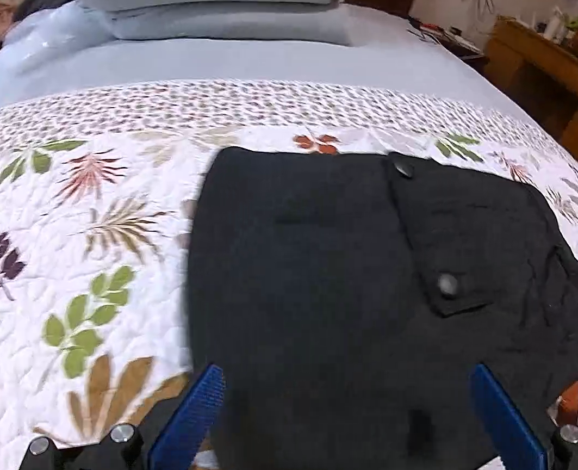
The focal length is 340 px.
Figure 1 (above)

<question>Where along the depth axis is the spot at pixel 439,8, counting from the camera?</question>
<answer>159.0 centimetres.</answer>
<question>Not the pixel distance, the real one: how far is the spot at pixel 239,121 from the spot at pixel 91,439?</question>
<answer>40.5 centimetres.</answer>
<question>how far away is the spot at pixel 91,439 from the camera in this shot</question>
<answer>14.8 centimetres.</answer>
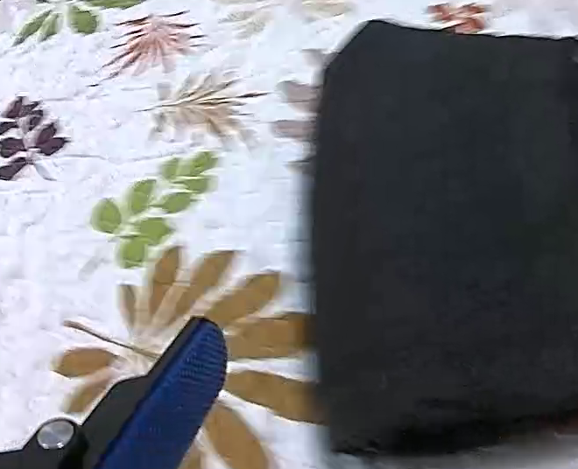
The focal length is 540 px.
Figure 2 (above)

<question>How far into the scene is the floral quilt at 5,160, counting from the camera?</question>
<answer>34.7 centimetres.</answer>
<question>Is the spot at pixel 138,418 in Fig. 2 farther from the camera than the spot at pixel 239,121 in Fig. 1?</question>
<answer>No.</answer>
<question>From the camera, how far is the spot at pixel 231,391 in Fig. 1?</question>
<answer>17.2 centimetres.</answer>
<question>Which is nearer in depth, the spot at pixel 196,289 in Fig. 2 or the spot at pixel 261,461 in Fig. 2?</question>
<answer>The spot at pixel 261,461 in Fig. 2.</answer>
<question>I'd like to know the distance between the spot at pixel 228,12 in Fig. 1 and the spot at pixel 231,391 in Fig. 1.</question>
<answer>78.4 centimetres.</answer>
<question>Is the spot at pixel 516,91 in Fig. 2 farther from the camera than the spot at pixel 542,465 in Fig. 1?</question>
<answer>Yes.</answer>
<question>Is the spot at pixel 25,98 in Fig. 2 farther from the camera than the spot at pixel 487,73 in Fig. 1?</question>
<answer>No.</answer>
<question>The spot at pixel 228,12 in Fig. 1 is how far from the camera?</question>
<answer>65.0 centimetres.</answer>
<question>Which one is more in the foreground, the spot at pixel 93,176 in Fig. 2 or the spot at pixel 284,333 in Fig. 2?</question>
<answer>The spot at pixel 284,333 in Fig. 2.</answer>
